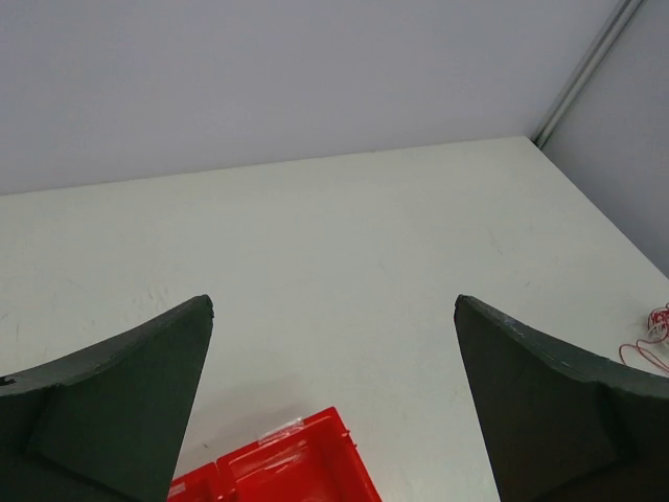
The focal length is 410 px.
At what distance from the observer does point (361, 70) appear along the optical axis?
65.1 cm

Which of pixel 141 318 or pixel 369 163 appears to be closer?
pixel 141 318

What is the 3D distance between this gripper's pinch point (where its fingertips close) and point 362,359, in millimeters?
393

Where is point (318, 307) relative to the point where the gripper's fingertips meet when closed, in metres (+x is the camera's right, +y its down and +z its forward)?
(-0.024, 0.052, 0.411)

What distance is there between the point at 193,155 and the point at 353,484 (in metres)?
0.527

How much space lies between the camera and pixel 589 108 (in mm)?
851

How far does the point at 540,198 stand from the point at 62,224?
0.828m

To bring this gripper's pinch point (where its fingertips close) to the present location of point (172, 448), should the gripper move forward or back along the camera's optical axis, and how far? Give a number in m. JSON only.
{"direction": "back", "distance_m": 0.036}

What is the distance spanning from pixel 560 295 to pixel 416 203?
279 millimetres

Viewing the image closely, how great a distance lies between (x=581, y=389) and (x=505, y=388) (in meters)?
0.035

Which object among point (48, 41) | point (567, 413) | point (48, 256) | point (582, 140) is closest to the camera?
point (567, 413)

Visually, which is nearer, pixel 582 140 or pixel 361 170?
pixel 361 170

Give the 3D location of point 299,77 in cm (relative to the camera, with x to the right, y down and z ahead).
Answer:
(-5.7, -27.3, 62.2)

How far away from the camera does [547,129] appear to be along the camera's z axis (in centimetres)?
93.4

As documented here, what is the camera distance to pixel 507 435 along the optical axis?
10.5cm

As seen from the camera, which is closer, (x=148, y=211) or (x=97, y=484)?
(x=97, y=484)

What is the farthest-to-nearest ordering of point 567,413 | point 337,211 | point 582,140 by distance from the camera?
point 582,140 → point 337,211 → point 567,413

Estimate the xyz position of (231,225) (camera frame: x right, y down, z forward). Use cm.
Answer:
(-16.1, -4.9, 62.5)

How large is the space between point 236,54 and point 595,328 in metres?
0.661

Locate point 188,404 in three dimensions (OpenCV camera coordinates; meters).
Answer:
(-0.046, 0.045, 0.126)

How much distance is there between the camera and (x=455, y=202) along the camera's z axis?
75.1 centimetres

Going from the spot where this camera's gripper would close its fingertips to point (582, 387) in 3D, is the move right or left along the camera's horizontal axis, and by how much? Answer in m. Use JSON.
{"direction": "right", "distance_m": 0.046}

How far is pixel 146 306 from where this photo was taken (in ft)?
1.701

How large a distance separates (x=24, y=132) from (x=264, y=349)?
425 millimetres

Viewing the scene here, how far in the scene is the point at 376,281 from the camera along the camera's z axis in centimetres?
60.6

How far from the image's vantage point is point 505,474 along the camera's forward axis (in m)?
0.107

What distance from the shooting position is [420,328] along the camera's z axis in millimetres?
568
